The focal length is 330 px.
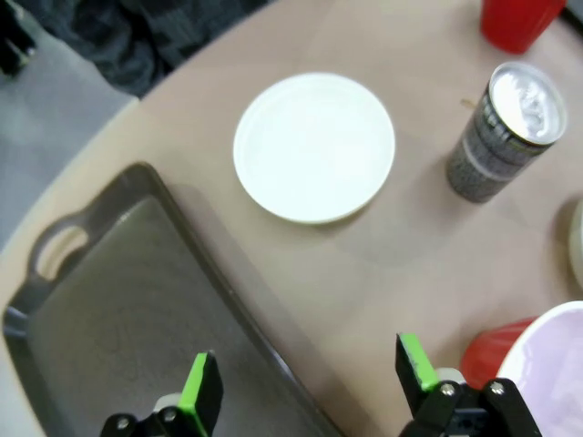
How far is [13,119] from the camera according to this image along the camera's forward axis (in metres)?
1.412

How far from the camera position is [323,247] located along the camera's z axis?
25.4 cm

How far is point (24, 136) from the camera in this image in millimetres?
1372

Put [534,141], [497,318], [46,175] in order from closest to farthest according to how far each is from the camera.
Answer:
[534,141] → [497,318] → [46,175]

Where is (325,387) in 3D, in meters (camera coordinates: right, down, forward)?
(0.032, 0.124, 0.232)

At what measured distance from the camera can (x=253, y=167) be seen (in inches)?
9.87

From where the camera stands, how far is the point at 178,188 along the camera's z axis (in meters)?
0.271

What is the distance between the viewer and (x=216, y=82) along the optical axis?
0.289 meters

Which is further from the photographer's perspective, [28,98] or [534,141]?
[28,98]

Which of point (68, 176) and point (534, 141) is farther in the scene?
point (68, 176)

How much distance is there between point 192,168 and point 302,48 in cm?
15.9

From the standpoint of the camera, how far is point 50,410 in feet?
0.792

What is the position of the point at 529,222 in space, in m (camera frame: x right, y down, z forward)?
(0.227, -0.003, 0.247)

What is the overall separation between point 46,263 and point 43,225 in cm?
4.1

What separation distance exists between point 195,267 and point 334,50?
0.240 m

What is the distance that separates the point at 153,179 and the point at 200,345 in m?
0.141

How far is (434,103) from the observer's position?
0.275 m

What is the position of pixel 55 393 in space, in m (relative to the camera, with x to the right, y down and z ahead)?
(-0.231, 0.170, 0.245)

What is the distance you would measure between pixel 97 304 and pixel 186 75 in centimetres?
23.2

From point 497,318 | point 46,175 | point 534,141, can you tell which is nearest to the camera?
point 534,141

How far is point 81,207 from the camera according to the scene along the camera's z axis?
0.278m

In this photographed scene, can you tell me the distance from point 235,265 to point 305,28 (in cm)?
24.4

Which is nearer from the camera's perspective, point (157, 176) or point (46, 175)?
point (157, 176)
